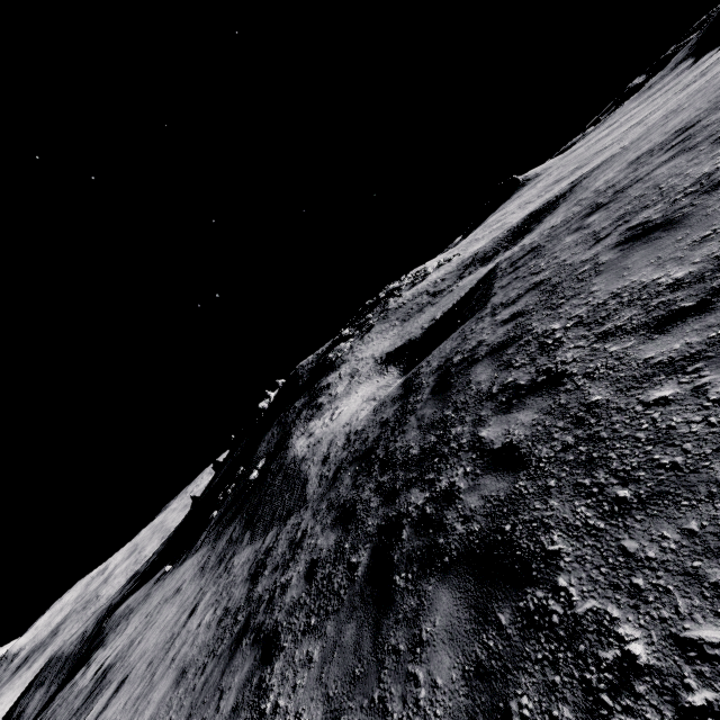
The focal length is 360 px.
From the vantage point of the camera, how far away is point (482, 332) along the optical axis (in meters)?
8.00

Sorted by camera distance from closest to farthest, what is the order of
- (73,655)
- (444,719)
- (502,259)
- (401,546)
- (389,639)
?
(444,719), (389,639), (401,546), (502,259), (73,655)

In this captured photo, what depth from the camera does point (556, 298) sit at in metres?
6.01

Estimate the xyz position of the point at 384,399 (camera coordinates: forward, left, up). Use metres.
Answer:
(12.02, -0.81, -1.33)

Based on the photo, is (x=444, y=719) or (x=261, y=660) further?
(x=261, y=660)

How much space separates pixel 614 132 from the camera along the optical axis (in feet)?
143

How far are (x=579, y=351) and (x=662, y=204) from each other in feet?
11.8

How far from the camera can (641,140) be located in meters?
14.6

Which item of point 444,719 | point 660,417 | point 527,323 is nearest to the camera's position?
point 444,719

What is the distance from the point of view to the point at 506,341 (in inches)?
248

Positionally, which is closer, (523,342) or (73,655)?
(523,342)

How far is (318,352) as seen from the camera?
44.1 meters

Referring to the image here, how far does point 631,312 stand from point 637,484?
2343mm

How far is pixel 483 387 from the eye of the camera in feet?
18.2

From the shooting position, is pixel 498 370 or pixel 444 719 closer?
pixel 444 719

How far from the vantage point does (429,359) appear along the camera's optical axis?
1076 centimetres

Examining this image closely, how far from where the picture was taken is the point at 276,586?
22.6 feet

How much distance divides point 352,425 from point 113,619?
124ft

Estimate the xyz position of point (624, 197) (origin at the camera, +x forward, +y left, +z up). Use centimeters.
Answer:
(763, -561, 344)

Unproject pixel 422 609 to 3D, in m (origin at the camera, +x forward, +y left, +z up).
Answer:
(3.12, -0.54, -2.16)

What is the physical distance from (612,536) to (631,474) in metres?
0.45

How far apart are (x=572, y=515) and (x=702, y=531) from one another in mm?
789

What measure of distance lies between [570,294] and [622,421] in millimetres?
3510
